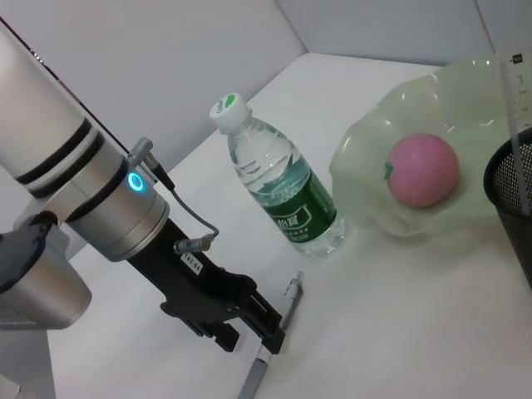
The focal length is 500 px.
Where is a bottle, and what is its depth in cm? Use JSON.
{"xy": [272, 168], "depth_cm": 43.5}
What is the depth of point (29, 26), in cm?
74.0
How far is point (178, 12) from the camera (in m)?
0.80
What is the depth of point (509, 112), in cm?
30.8
